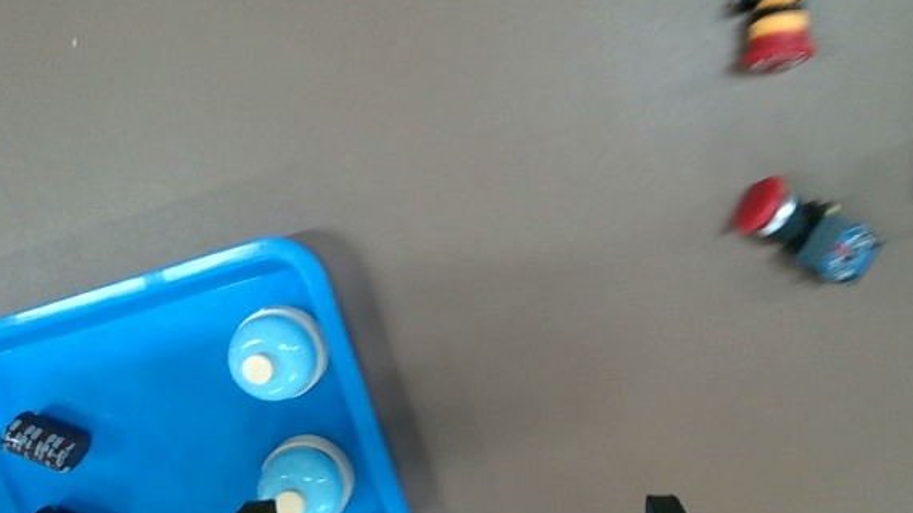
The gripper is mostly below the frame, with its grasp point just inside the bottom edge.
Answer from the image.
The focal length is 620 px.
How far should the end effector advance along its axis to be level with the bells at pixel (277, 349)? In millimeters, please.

~235 millimeters

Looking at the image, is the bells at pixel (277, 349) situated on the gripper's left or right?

left

